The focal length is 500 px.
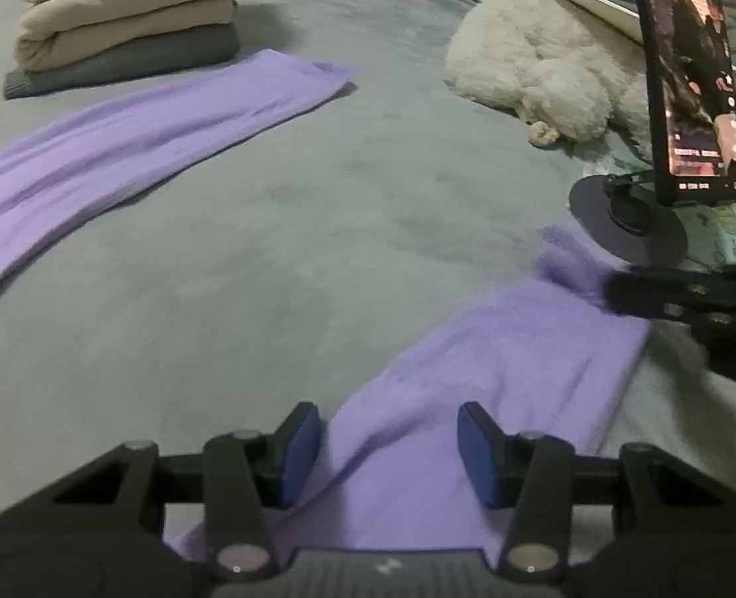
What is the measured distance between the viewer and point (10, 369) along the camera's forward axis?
157 mm

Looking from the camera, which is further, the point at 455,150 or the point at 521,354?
the point at 455,150

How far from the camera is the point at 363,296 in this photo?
8.19 inches

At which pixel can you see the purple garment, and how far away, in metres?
(492, 359), 0.189 metres

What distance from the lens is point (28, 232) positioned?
0.203m

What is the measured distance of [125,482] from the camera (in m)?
0.076

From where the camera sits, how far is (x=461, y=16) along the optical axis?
490 millimetres

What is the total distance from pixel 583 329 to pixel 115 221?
22.5 cm

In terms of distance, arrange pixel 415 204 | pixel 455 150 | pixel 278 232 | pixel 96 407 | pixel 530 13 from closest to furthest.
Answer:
1. pixel 96 407
2. pixel 278 232
3. pixel 415 204
4. pixel 455 150
5. pixel 530 13

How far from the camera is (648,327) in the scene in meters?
0.210

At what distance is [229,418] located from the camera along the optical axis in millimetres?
161

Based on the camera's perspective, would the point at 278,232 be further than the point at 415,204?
No

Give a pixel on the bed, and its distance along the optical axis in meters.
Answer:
(274, 240), 0.224 meters

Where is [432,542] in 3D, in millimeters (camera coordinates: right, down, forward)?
(19, 72, 134)

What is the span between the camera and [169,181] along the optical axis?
247 millimetres

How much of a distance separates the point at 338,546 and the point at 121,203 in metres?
0.196

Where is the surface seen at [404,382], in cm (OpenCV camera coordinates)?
(1.3, 3.0, 17.7)

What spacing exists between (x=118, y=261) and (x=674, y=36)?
0.296m

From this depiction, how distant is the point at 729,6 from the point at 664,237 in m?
0.350
